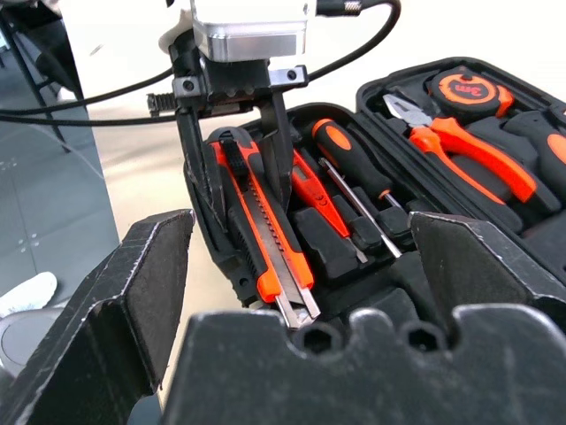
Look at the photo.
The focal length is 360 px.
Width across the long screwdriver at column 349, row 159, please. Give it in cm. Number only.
2
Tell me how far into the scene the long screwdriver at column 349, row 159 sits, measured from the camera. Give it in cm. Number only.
25
